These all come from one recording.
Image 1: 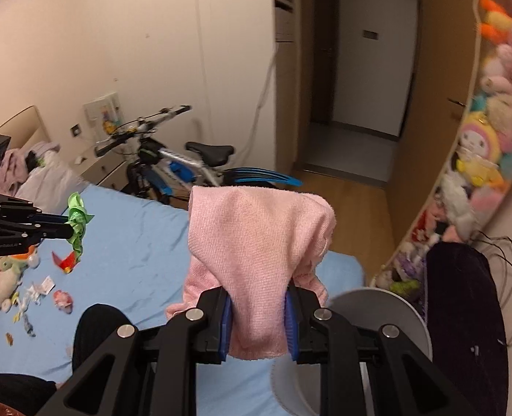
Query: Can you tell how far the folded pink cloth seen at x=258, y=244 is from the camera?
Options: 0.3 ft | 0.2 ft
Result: 0.3 ft
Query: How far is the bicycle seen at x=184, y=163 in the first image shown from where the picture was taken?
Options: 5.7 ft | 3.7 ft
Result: 3.7 ft
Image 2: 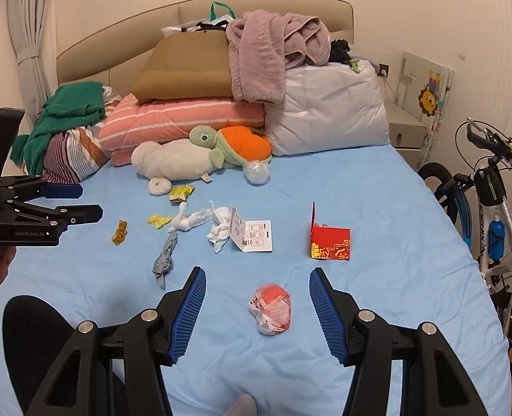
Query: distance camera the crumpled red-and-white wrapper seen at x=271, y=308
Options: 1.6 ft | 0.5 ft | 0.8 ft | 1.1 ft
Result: 1.1 ft
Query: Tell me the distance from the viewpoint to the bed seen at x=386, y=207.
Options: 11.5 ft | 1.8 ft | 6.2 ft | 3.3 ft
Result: 1.8 ft
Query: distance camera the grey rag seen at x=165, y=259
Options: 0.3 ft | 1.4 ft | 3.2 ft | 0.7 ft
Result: 1.4 ft
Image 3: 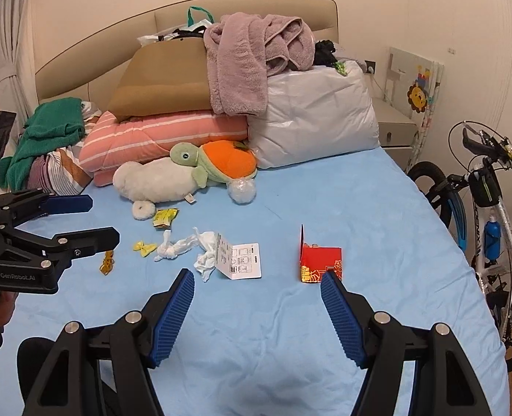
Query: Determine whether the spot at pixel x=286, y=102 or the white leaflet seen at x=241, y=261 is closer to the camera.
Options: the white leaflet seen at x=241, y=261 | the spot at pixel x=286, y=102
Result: the white leaflet seen at x=241, y=261
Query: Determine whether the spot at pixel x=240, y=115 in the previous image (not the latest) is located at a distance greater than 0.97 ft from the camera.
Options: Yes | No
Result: Yes
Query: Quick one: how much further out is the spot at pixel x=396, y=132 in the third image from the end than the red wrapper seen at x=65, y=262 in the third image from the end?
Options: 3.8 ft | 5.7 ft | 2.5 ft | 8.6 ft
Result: 5.7 ft
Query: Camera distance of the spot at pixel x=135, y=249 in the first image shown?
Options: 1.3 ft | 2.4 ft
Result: 2.4 ft
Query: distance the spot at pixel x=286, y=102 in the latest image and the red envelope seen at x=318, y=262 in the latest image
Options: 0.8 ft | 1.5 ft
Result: 1.5 ft
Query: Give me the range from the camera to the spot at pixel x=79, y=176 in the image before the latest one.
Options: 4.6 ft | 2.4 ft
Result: 2.4 ft
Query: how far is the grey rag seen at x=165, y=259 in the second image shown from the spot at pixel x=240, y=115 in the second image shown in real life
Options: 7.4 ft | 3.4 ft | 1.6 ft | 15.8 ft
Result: 1.6 ft
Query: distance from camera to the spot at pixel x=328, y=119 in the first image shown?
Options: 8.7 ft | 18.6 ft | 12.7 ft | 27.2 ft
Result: 8.7 ft
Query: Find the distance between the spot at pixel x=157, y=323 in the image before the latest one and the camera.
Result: 0.2 ft
